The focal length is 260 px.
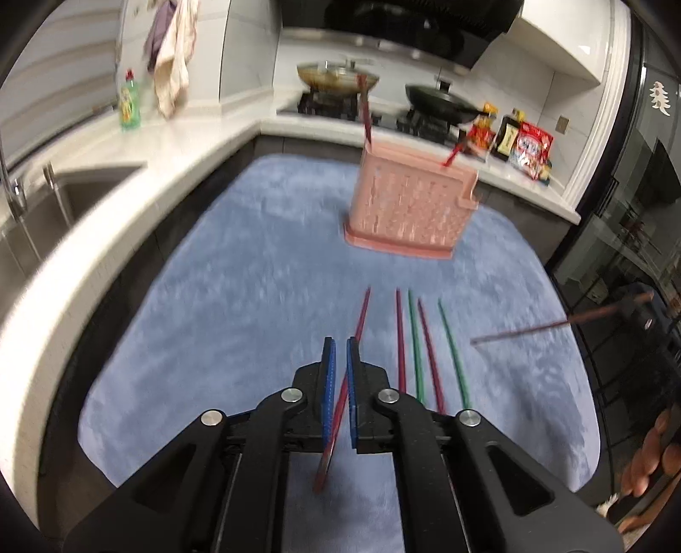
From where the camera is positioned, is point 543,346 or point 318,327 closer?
point 318,327

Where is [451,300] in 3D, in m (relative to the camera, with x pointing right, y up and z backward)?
(0.156, -0.035, -0.348)

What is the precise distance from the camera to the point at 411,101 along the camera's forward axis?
83.0cm

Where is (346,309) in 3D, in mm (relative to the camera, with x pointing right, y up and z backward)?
(6, -38, -303)

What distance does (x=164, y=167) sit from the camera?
0.367 meters

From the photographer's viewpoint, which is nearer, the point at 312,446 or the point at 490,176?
the point at 312,446

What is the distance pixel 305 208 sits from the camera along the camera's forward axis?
43.4 cm

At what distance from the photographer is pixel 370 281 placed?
0.342 metres

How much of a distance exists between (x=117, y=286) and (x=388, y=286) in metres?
0.363

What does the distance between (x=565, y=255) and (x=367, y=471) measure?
1360 millimetres

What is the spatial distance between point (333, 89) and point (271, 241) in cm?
73.4

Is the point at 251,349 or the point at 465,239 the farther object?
the point at 465,239

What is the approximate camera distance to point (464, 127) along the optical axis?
1.113 metres

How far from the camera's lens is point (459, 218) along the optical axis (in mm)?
359

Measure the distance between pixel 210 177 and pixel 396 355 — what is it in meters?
0.487

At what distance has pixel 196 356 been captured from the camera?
223 mm

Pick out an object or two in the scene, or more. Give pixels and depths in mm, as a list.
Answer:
- dark-red lacquered chopstick [361, 317]: 298 mm

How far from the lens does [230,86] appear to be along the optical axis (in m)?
0.630
